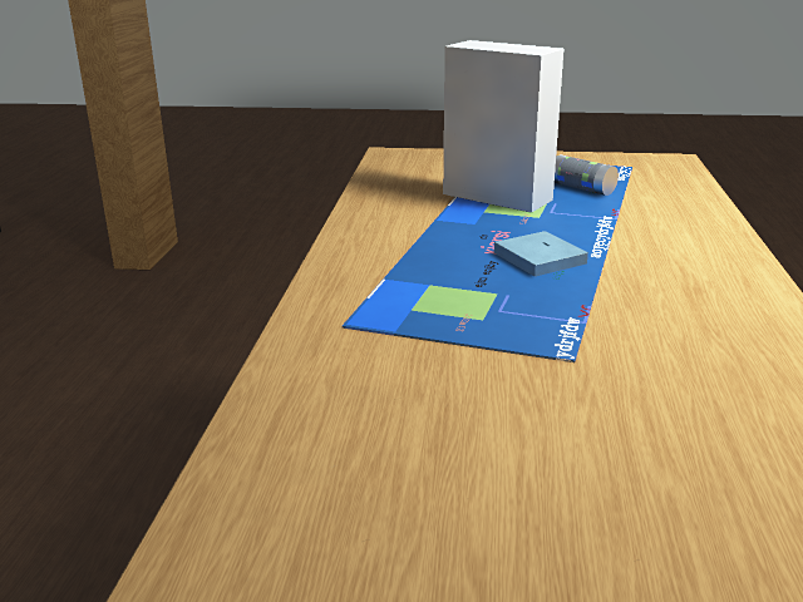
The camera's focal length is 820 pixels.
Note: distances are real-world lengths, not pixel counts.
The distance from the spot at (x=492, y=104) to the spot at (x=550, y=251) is 269 mm.
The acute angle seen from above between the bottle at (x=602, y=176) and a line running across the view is 45°.
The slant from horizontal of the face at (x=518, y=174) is 90°.
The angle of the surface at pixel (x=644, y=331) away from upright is 90°.
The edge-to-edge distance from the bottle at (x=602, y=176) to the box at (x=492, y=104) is 57 mm.
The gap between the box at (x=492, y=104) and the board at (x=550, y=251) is 114 mm.
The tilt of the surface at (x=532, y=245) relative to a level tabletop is 0°.
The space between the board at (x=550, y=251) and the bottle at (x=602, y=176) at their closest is 210 mm.
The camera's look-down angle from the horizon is 25°.
